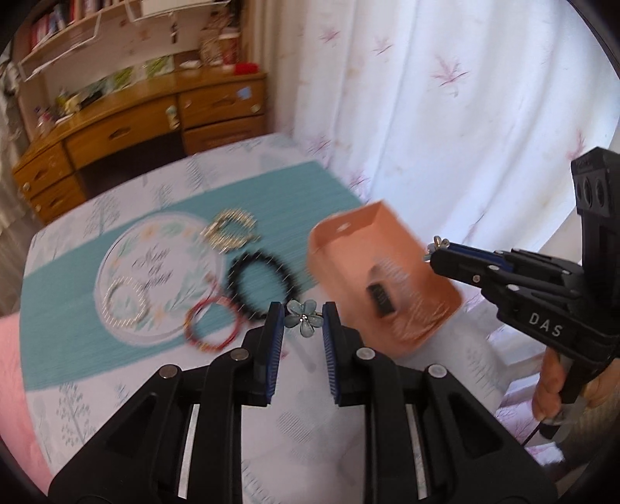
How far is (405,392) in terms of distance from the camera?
64 mm

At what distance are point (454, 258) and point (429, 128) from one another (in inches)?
11.58

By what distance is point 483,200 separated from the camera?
1.023 feet

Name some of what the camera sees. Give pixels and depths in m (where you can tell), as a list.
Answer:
- counter (116, 372)
- blue flower earring (304, 319): 0.126 m

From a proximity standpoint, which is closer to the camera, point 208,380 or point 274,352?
point 208,380

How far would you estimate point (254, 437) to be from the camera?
0.169 m

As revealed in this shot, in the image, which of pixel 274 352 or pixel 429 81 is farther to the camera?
pixel 429 81

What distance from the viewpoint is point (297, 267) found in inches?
11.61

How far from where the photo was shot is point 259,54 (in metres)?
0.764

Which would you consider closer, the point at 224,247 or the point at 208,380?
the point at 208,380

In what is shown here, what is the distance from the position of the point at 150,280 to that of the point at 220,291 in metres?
0.101

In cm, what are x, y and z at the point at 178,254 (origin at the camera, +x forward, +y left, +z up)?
(28.9, 16.8, -1.3)

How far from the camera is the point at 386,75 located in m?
0.353

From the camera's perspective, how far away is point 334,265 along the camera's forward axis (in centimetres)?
29.8

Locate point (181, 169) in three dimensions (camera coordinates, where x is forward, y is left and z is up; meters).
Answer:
(0.408, 0.241, 0.148)

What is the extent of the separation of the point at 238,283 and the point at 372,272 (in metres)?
0.164

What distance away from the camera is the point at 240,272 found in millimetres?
278

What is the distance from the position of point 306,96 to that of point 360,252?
0.512m
